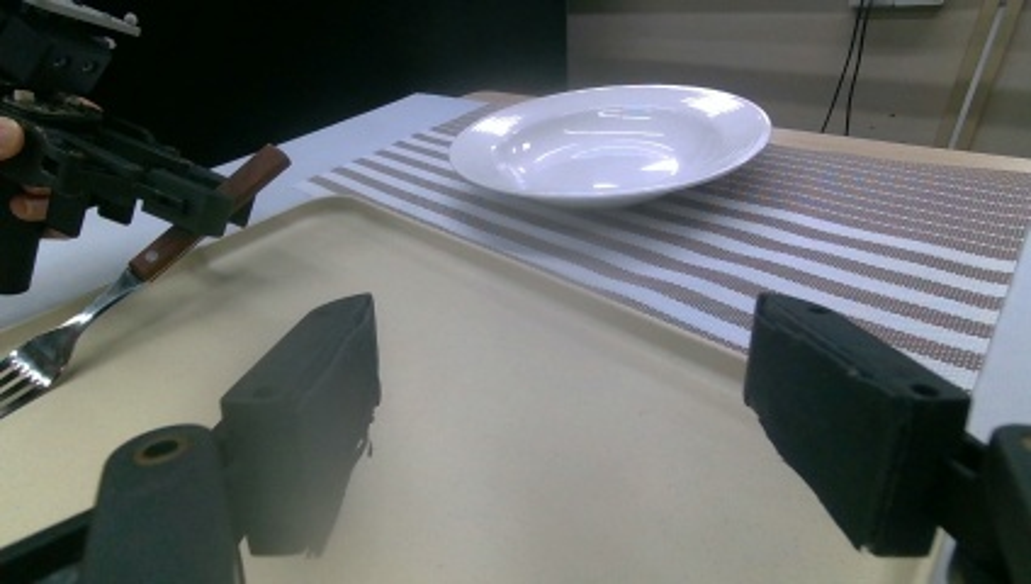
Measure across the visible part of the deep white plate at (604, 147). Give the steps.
Physical size ~ 20.0 cm
Opposite edges: (453, 146), (762, 146)
Size in pixels = 762 - 453 = 309 px
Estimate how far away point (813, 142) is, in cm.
43.7
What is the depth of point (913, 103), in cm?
120.4
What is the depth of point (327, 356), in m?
0.075
